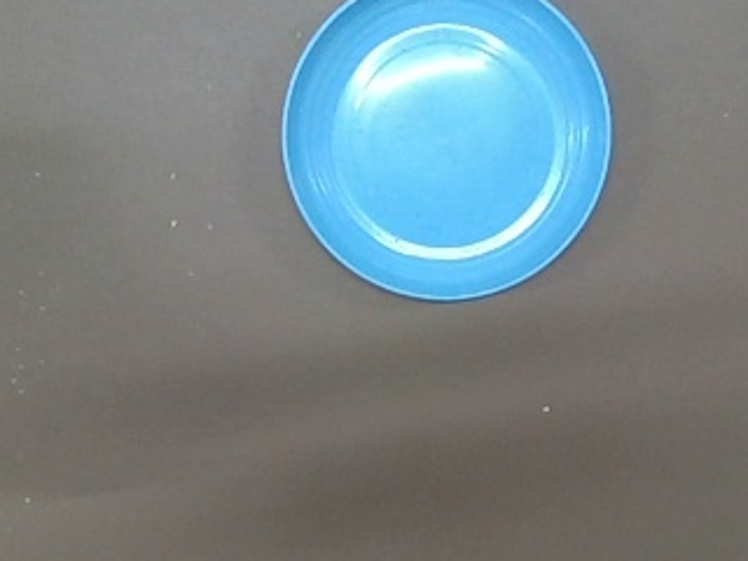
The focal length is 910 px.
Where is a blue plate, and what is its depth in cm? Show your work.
Location: (447, 115)
Edges: (284, 134), (608, 134)
Apparent size = 608 - 284 = 324 px
True size ~ 19.7 cm
Distance = focal length * true size / apparent size = 910 * 19.7 / 324 = 55.3 cm
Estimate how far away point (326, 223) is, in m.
0.56
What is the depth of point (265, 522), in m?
0.61
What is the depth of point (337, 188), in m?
0.56
